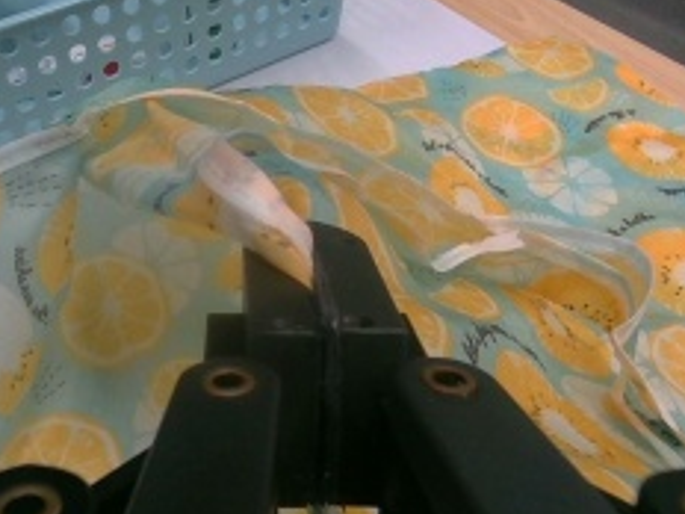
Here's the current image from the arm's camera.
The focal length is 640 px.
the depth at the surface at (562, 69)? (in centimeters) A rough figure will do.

38

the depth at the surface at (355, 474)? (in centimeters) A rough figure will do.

8

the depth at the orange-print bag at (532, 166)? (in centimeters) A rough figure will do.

33

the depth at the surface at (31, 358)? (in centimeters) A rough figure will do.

22

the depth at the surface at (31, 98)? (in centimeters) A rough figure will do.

28

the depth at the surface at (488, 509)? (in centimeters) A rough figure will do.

6

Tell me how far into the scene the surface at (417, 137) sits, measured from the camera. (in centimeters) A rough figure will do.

33

